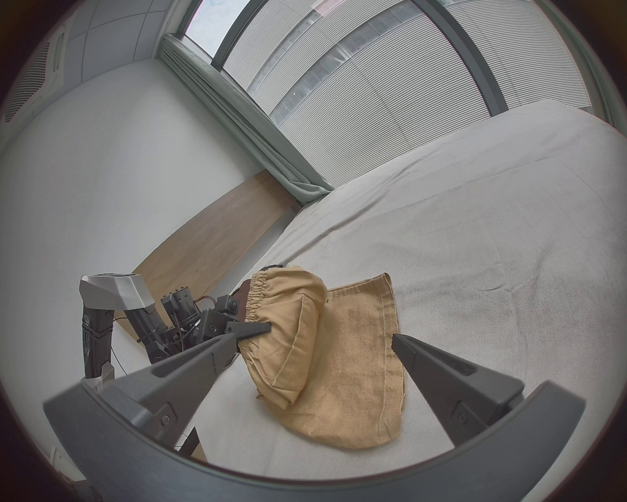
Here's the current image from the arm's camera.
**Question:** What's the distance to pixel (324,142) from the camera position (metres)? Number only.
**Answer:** 1.085

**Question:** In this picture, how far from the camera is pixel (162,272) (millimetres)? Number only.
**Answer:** 722

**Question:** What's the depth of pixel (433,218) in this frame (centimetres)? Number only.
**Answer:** 31.7

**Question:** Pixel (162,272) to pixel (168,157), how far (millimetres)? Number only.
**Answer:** 776

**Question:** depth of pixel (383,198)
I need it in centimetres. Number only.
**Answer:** 56.2

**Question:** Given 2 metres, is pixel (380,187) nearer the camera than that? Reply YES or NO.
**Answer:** YES

